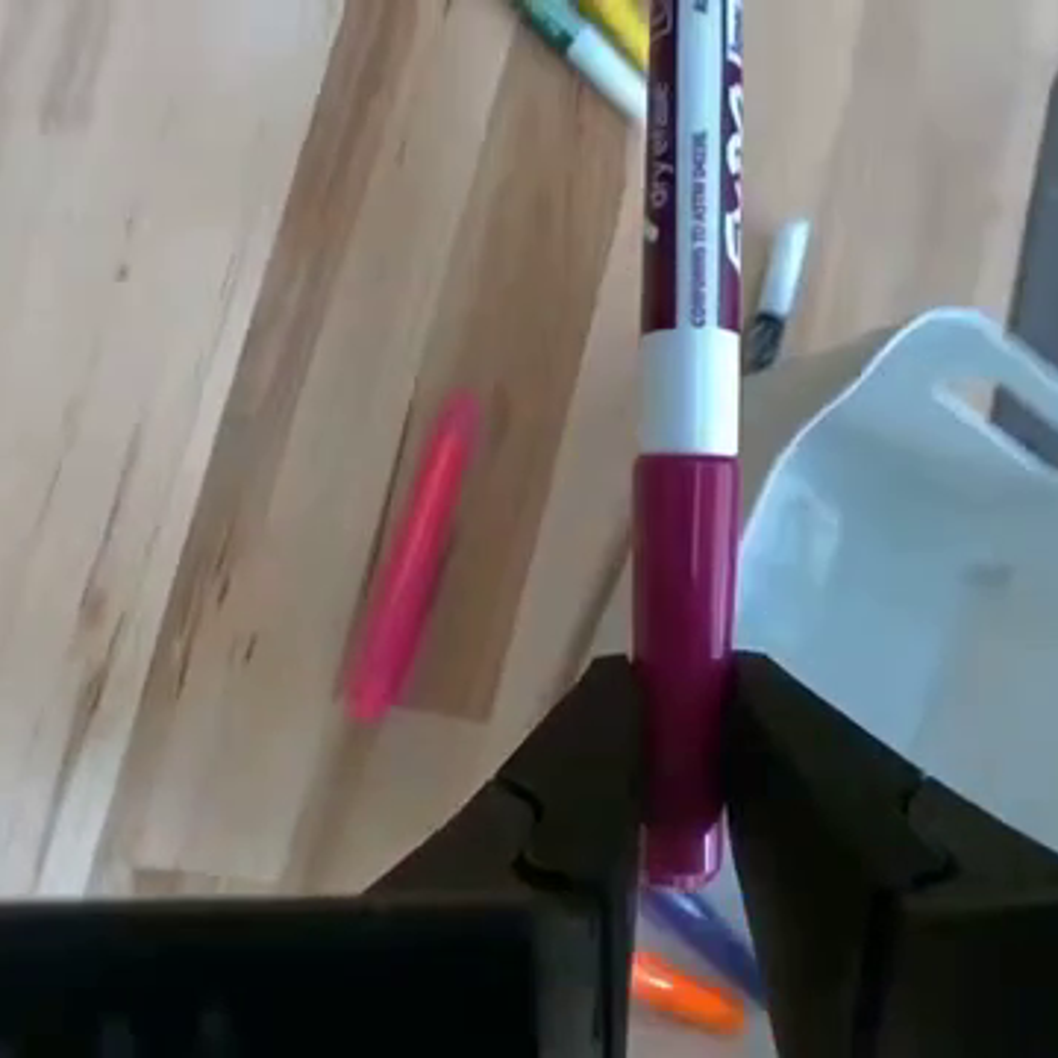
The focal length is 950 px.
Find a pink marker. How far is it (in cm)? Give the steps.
Position in the image: (412, 559)
Endpoints: (366, 721), (462, 391)
Apparent size = sqrt((462 - 366)**2 + (721 - 391)**2) = 344 px
Actual size ~ 9.2 cm
Depth = focal length * actual size / apparent size = 950 * 9.2 / 344 = 25.4 cm
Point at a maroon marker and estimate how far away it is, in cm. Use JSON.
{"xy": [686, 383], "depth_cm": 9.9}
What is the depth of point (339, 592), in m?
0.247
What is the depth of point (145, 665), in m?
0.229
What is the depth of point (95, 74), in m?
0.225
